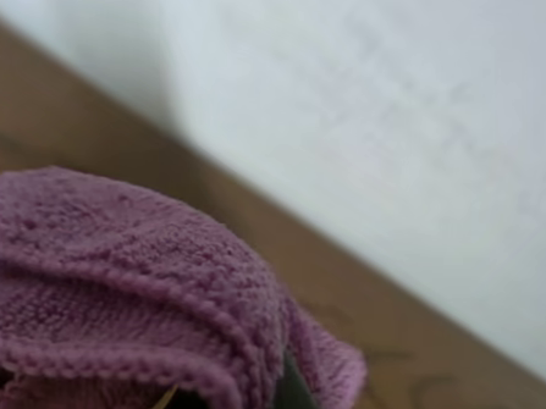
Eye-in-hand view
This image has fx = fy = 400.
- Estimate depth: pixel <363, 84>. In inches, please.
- It's about 11.4in away.
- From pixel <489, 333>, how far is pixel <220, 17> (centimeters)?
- 52.1cm or so.
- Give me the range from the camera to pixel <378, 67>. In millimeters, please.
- About 279mm.
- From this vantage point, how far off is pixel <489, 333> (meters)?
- Somewhere near 0.545m.
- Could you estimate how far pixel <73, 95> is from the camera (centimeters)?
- Pixel <73, 95> sits about 27.6cm away.
